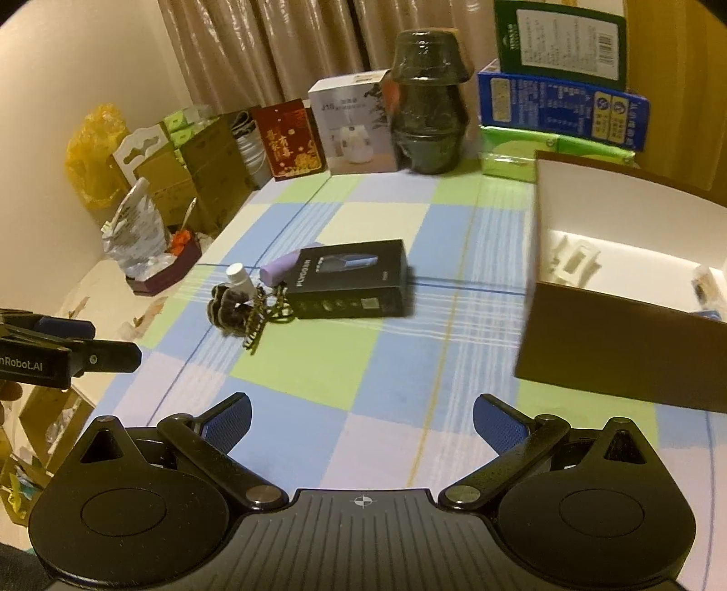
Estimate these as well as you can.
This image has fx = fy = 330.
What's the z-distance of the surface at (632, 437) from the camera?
6.4 centimeters
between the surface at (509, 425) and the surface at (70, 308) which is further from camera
the surface at (70, 308)
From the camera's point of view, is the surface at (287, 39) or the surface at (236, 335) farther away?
the surface at (287, 39)
